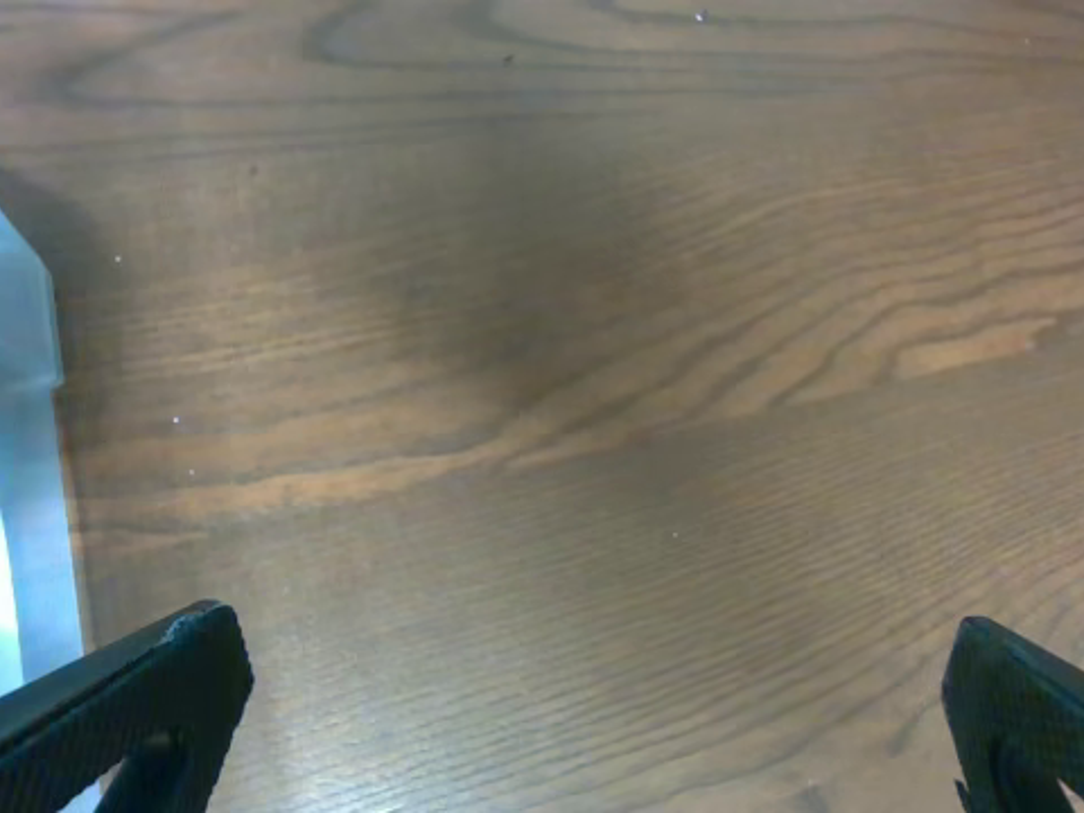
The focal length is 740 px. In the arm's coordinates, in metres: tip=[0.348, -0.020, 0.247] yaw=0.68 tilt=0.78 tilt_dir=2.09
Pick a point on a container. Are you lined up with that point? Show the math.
Container: pixel (7, 595)
Going straight down, the gripper lands at: (499, 663)
Gap right in the picture ≈ -0.207 m
Gap up in the picture ≈ 0.025 m
Picture right, in the arm's axes = (cos(yaw), sin(yaw)) = (cos(0.68), sin(0.68)) = (0.778, 0.629)
Picture up, in the arm's axes = (-sin(yaw), cos(yaw)) = (-0.629, 0.778)
Move = gap right × picture right + gap up × picture up = -0.207 × (0.778, 0.629) + 0.025 × (-0.629, 0.778) = (-0.177, -0.111) m
New position = tip + move = (0.348, -0.020) + (-0.177, -0.111) = (0.171, -0.131) m
Length of the move = √((-0.177)² + (-0.111)²) = 0.209 m
Lined up (within 0.02 m)? 0.209 ≥ 0.02, so no
